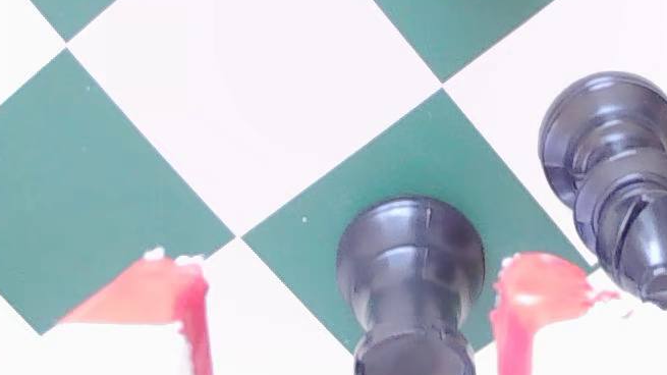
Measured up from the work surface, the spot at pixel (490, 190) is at 0.0 inches.
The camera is 6.3 inches above the work surface.
